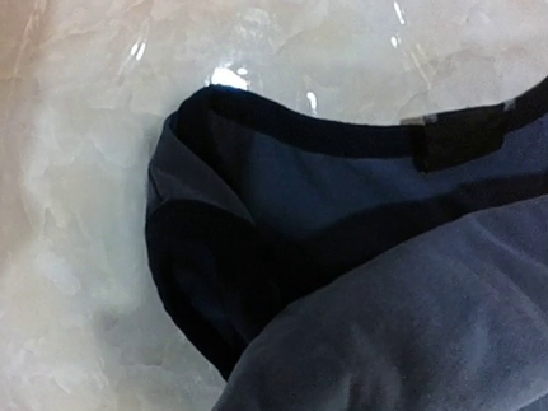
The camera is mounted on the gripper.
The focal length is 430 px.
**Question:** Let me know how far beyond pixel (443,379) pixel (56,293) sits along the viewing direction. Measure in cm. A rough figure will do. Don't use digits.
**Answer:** Nine centimetres

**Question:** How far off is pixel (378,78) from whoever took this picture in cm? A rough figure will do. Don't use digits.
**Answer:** Nineteen centimetres

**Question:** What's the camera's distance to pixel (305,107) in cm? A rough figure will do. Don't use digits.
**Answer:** Eighteen centimetres

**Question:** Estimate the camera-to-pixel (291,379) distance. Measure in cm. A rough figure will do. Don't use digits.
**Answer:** Nine centimetres

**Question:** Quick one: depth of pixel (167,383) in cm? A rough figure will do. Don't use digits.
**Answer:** Twenty centimetres

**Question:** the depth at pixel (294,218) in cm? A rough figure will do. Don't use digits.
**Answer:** Nineteen centimetres

